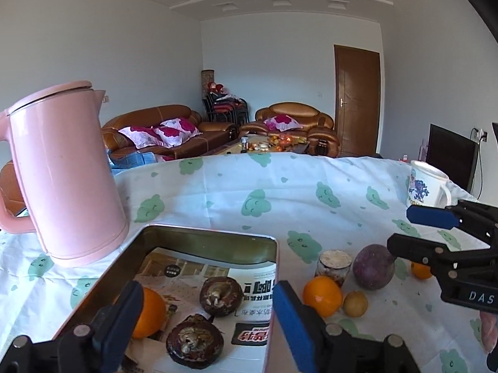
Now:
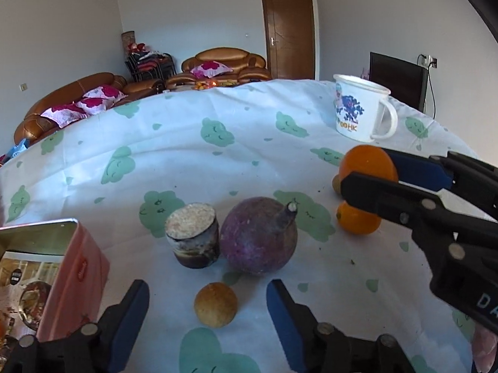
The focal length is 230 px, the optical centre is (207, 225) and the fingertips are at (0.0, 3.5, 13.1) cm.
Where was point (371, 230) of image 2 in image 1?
[429, 276]
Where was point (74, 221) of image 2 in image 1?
[271, 238]
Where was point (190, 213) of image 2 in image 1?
[337, 255]
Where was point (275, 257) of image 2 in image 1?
[382, 280]
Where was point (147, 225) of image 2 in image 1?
[297, 254]
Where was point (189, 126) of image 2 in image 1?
[308, 186]
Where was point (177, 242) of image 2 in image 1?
[326, 268]
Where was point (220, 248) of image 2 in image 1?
[347, 276]
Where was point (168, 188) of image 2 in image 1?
[304, 231]
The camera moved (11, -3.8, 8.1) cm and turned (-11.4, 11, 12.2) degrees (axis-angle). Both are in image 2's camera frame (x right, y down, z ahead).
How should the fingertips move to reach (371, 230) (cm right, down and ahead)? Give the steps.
Match in image 1: (429, 276)
Lens distortion: large, but it has little effect on this depth
Corrected for the turn = (429, 276) rotated by (11.4, -11, -12.2) degrees = (356, 189)
Parallax in y = 189 - 230 = -41 px
Pixels from centre = 189 - 225 = -36 px
Depth = (focal length * move down - pixels from centre * move ahead) / parallax = (230 * (-3.8) - (-36) * 8.1) / (-41) = (-874 - (-291.6)) / (-41) = -582.4 / (-41) = 14.2 cm
Right of the camera ≈ 12.6 cm
Down from the camera ≈ 0.4 cm
Offset = (right, down, depth) - fingertips = (12.6, 0.4, 14.2) - (0.0, 3.5, 13.1) = (12.6, -3.1, 1.1) cm
Between the fingers? no
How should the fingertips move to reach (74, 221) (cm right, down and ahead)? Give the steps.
Match in image 1: (271, 238)
Lens distortion: too large to triangulate
Estimated depth ≈ 14.1 cm
Right of the camera ≈ -9.2 cm
Down from the camera ≈ -0.3 cm
Offset = (right, down, depth) - fingertips = (-9.2, -0.3, 14.1) - (0.0, 3.5, 13.1) = (-9.2, -3.8, 1.0) cm
Between the fingers? no
